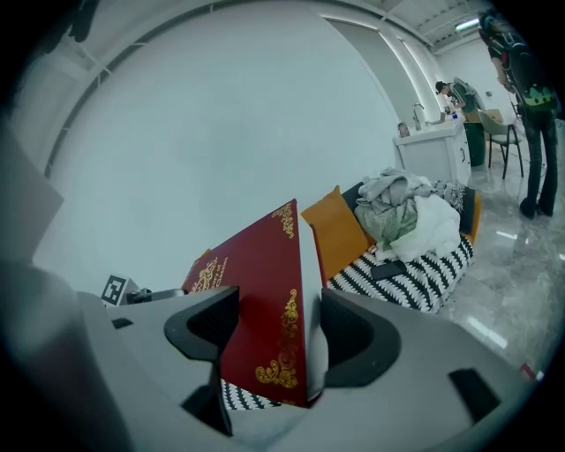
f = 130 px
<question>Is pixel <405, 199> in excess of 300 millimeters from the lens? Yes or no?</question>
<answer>yes</answer>
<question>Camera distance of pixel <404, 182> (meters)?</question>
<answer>0.48 meters</answer>
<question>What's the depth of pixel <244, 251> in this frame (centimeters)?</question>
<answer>12 centimeters</answer>
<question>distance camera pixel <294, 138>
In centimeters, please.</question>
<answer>68 centimeters</answer>
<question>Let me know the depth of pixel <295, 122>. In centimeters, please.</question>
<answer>66 centimeters</answer>
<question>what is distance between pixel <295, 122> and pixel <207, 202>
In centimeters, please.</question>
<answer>68 centimeters</answer>
